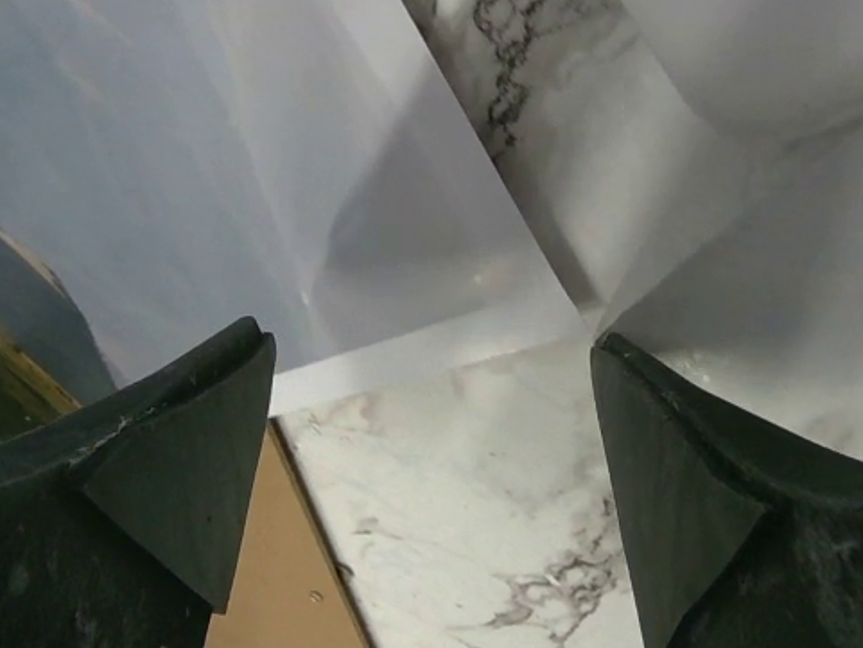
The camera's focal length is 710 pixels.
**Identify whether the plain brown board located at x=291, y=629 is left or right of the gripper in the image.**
Left, I think.

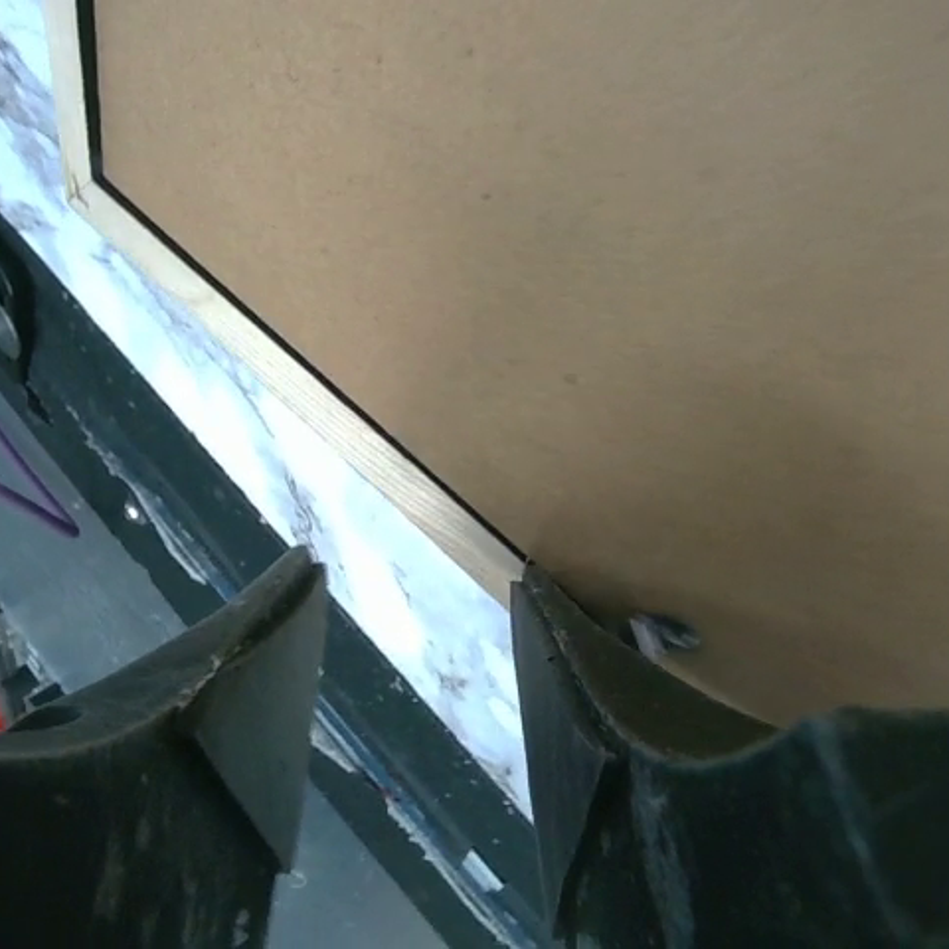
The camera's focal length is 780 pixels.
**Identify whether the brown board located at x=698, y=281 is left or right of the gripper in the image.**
Right, I think.

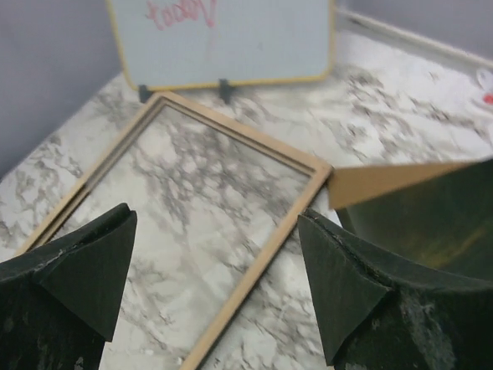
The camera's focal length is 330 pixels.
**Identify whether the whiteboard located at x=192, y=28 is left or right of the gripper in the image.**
Left, I think.

